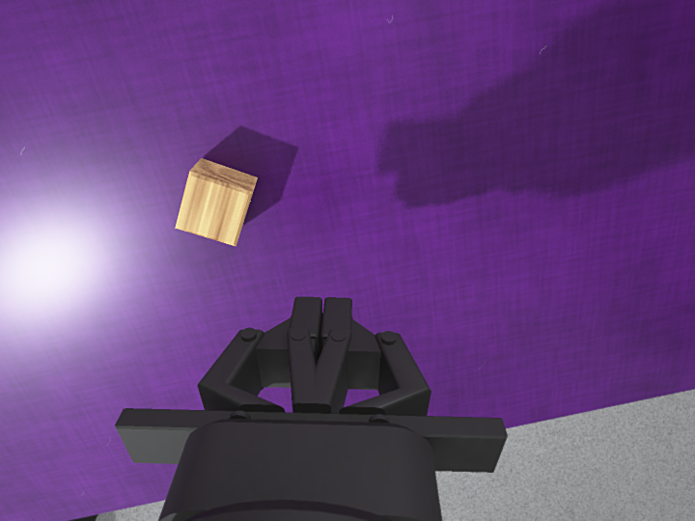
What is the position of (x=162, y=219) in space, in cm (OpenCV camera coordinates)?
(-8.3, -1.8, 19.5)

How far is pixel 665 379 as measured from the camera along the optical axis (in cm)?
27.1

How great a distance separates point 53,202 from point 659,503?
2037mm

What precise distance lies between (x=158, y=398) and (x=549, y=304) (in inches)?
8.61

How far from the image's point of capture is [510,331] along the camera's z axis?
0.243 m

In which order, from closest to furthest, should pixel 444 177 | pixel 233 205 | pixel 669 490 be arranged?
pixel 233 205 → pixel 444 177 → pixel 669 490

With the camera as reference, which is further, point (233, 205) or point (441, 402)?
point (441, 402)

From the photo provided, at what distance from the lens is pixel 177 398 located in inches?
9.41

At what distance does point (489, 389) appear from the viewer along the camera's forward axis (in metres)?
0.260

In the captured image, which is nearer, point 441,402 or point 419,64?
point 419,64

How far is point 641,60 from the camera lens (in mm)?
187

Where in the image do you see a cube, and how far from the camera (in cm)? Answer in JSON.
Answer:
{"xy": [215, 202], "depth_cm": 17.0}

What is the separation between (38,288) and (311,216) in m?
0.132

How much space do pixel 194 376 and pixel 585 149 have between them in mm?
225

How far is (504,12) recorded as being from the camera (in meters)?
0.174

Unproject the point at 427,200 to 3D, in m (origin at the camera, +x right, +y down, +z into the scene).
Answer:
(0.037, -0.028, 0.204)

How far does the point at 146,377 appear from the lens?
0.231 m

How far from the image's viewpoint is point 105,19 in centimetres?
16.1
